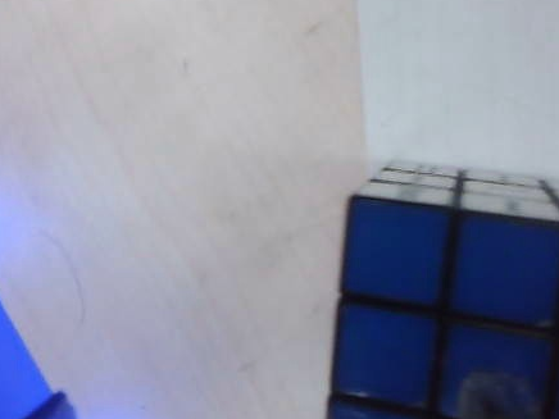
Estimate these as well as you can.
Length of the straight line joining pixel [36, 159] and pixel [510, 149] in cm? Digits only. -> 14.1
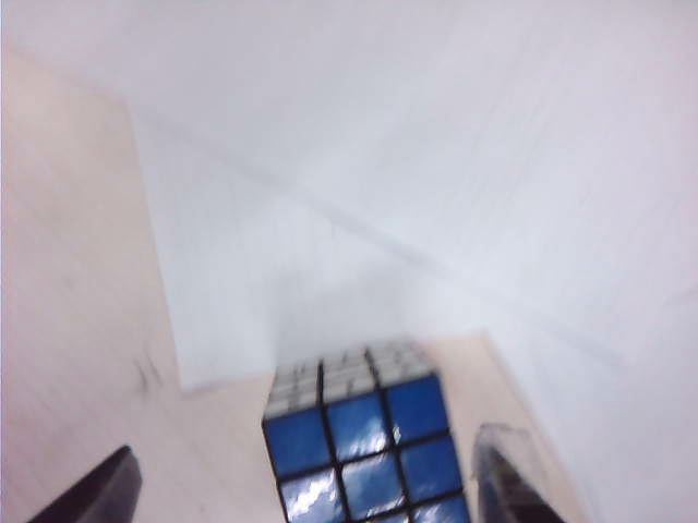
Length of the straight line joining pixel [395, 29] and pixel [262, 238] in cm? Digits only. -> 10.3
